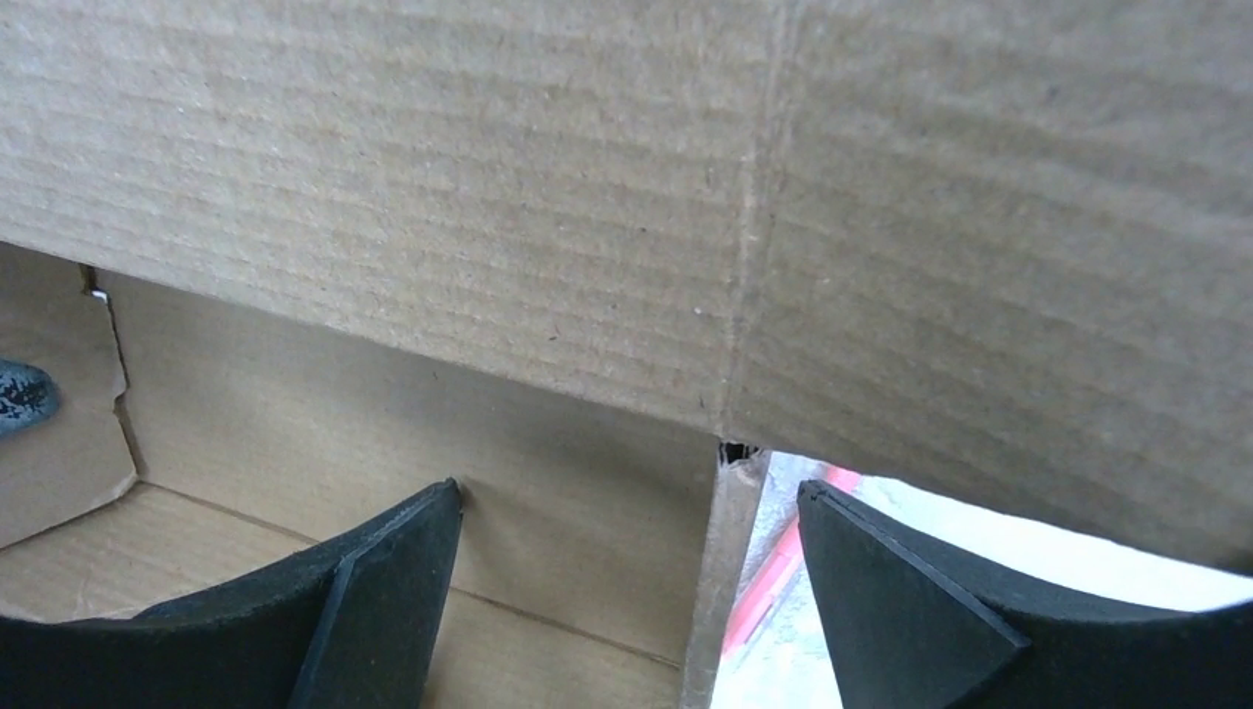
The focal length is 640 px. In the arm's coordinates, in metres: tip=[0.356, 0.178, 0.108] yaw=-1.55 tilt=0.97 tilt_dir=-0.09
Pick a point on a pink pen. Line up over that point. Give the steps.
Pink pen: at (780, 564)
Spot straight below the gripper: (630, 476)
Offset right in the image ≈ 0.072 m
Offset up in the image ≈ -0.036 m
Image right, in the arm's axes = (cos(yaw), sin(yaw)) = (cos(-1.55), sin(-1.55)) = (0.021, -1.000)
Image up, in the arm's axes = (-sin(yaw), cos(yaw)) = (1.000, 0.021)
Move = offset right × image right + offset up × image up = 0.072 × (0.021, -1.000) + (-0.036) × (1.000, 0.021) = (-0.034, -0.073) m
New position = tip + move = (0.356, 0.178) + (-0.034, -0.073) = (0.322, 0.105) m
Length of the move = √((-0.034)² + (-0.073)²) = 0.081 m
Lined up before the move (within 0.02 m)? 0.081 ≥ 0.02, so no
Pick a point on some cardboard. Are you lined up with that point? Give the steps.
Cardboard: at (67, 468)
Spot straight below the gripper: (630, 476)
Offset right in the image ≈ -0.145 m
Offset up in the image ≈ 0.000 m
Image right, in the arm's axes = (cos(yaw), sin(yaw)) = (cos(-1.55), sin(-1.55)) = (0.021, -1.000)
Image up, in the arm's axes = (-sin(yaw), cos(yaw)) = (1.000, 0.021)
Move = offset right × image right + offset up × image up = -0.145 × (0.021, -1.000) + 0.000 × (1.000, 0.021) = (-0.003, 0.145) m
New position = tip + move = (0.356, 0.178) + (-0.003, 0.145) = (0.353, 0.323) m
Length of the move = √((-0.003)² + 0.145²) = 0.145 m
Lined up (within 0.02 m)? 0.145 ≥ 0.02, so no
